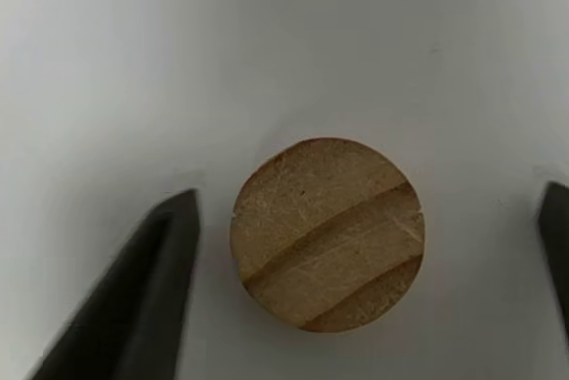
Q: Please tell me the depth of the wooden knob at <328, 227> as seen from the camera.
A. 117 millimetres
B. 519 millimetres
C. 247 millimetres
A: A
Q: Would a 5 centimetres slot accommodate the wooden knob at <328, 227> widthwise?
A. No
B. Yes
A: B
